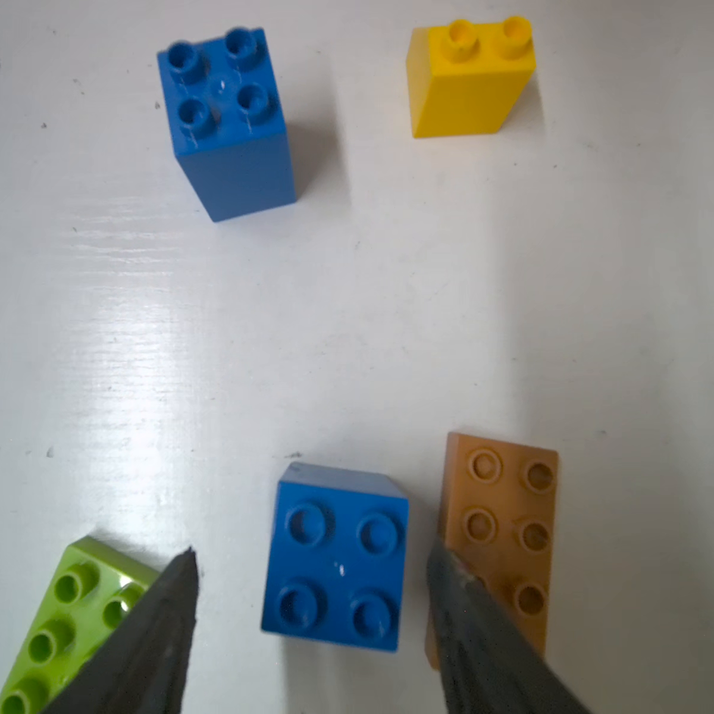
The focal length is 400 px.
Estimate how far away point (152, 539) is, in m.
0.131
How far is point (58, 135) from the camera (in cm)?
14.9
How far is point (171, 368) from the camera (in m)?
0.138
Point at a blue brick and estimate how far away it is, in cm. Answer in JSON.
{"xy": [216, 75], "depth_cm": 11.3}
